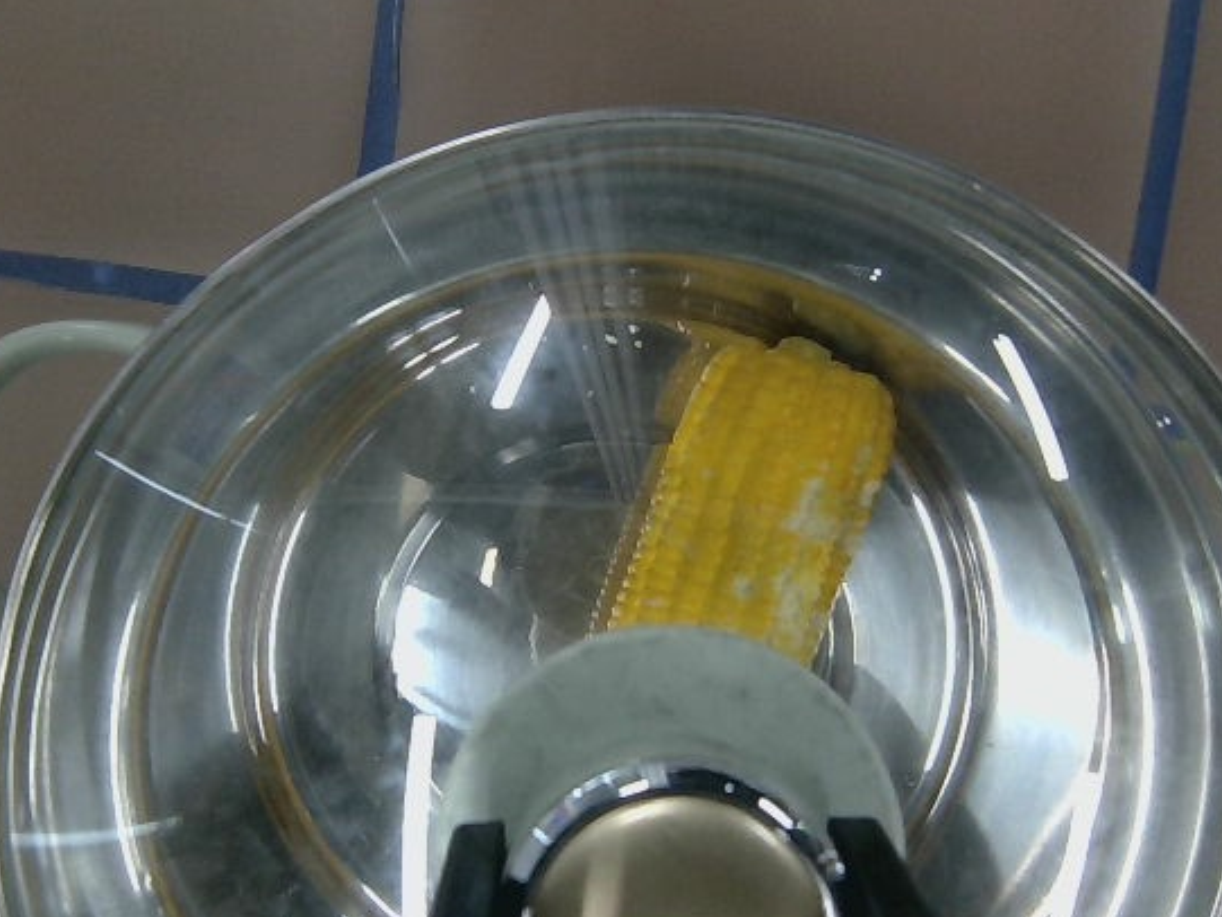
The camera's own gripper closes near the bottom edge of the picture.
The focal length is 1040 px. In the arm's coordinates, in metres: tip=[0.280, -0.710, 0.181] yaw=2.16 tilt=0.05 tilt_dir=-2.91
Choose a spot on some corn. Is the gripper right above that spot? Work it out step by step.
Corn: at (764, 500)
Going straight down, the gripper lands at: (667, 884)
Error right in the picture ≈ 0.031 m
Error up in the picture ≈ 0.054 m
Picture right, in the arm's axes = (cos(yaw), sin(yaw)) = (cos(2.16), sin(2.16)) = (-0.556, 0.831)
Picture up, in the arm's axes = (-sin(yaw), cos(yaw)) = (-0.831, -0.556)
Move = error right * picture right + error up * picture up = 0.031 * (-0.556, 0.831) + 0.054 * (-0.831, -0.556) = (-0.062, -0.004) m
Goal = tip + move = (0.280, -0.710) + (-0.062, -0.004) = (0.218, -0.714) m
Distance to move = sqrt((-0.062)^2 + (-0.004)^2) = 0.062 m
Lined up (within 0.02 m)? 0.062 >= 0.02, so no
